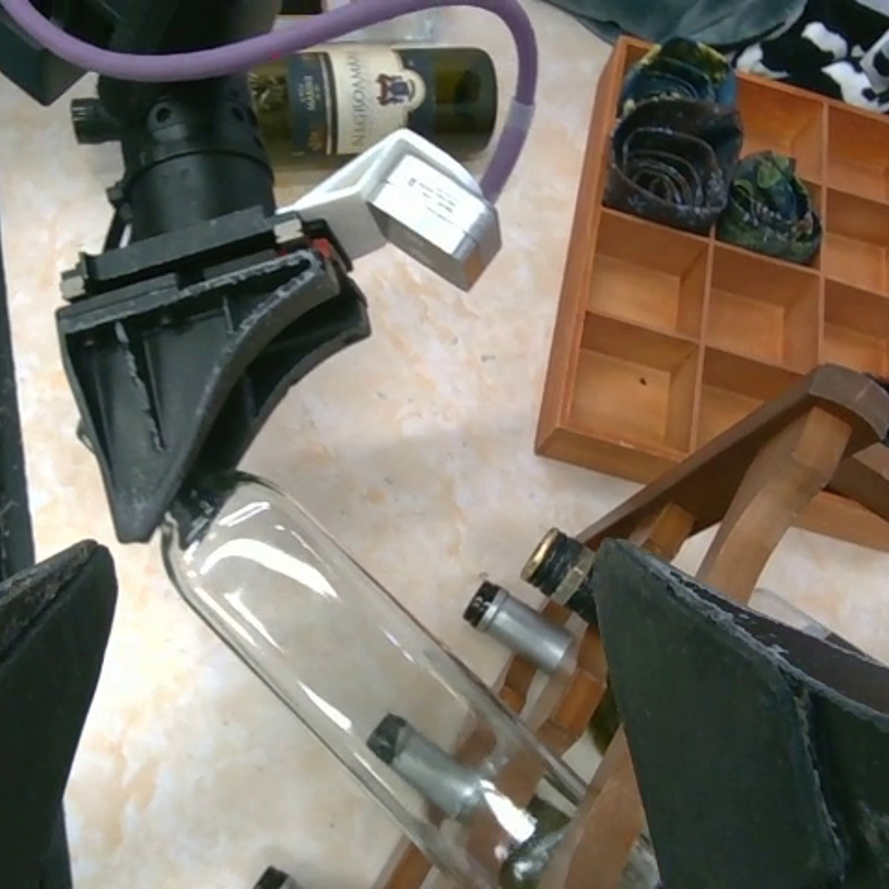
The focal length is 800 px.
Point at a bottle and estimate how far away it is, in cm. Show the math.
Position in the image: (438, 751)
Edges: (177, 498), (525, 839)
Size in pixels = sqrt((525 - 177)**2 + (839 - 498)**2) = 487 px
Actual size ~ 16.6 cm
Distance from the camera = focal length * actual size / size in pixels = 800 * 16.6 / 487 = 27.3 cm
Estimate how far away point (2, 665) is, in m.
0.103
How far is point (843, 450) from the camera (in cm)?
26.7
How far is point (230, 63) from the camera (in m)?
0.267
